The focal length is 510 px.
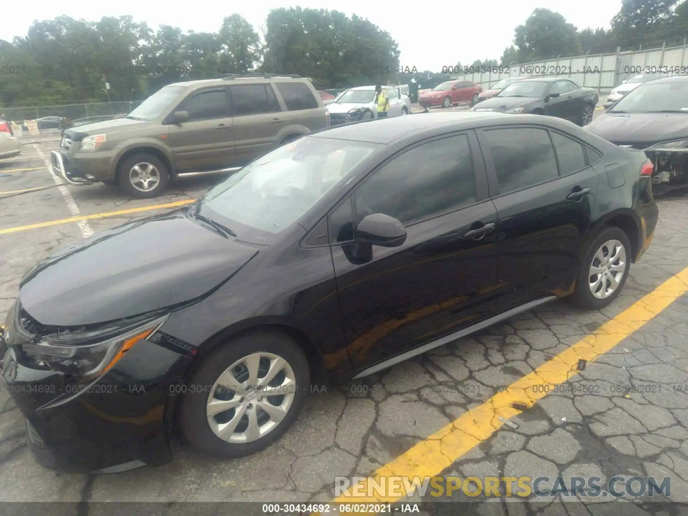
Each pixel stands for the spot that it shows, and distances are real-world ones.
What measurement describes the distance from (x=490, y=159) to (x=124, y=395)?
2510mm

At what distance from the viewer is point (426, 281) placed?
2.97m

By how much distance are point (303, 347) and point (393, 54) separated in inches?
2962

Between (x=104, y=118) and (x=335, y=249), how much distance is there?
9321 millimetres

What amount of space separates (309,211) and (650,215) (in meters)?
3.03

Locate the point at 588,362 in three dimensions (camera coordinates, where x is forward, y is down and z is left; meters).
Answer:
(3.38, 0.69, -1.61)

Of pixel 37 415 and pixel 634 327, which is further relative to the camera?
pixel 634 327

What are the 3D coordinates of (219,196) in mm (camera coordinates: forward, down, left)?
(3537, -427, 860)

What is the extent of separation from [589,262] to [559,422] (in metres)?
1.47

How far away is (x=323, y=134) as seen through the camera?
11.8 feet

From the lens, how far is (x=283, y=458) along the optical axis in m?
2.62

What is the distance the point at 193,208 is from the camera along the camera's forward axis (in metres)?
3.52

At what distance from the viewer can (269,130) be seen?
923 centimetres

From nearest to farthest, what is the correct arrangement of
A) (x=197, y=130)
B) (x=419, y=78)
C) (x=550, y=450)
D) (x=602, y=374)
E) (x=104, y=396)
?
(x=104, y=396)
(x=550, y=450)
(x=602, y=374)
(x=197, y=130)
(x=419, y=78)

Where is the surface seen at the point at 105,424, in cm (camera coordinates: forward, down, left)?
(223, 72, 104)

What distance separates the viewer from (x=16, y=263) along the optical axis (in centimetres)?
543

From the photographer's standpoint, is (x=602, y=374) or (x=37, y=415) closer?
(x=37, y=415)

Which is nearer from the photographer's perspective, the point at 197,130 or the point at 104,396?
the point at 104,396

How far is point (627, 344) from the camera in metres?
3.56

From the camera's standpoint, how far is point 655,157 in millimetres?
6691

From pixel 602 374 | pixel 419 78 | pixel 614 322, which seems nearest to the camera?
pixel 602 374

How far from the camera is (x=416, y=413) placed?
2930 mm

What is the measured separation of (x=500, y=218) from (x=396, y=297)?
35.6 inches
